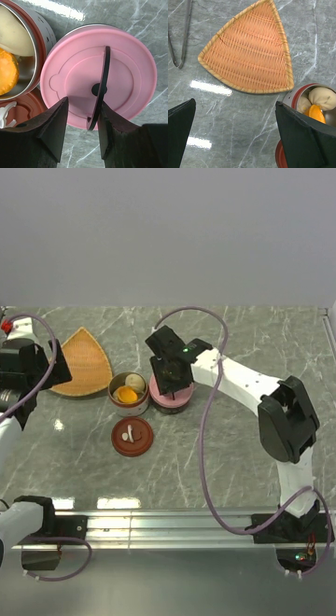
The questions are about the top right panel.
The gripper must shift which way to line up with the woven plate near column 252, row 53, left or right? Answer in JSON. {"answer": "right"}
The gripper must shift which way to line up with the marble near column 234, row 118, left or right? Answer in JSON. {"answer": "left"}
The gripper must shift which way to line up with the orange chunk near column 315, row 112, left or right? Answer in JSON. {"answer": "right"}
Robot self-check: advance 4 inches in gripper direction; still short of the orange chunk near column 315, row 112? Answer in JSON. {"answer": false}
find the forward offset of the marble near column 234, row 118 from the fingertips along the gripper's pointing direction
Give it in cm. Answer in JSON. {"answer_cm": 7.8}
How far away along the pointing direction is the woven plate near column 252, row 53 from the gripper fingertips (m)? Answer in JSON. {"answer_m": 0.213}
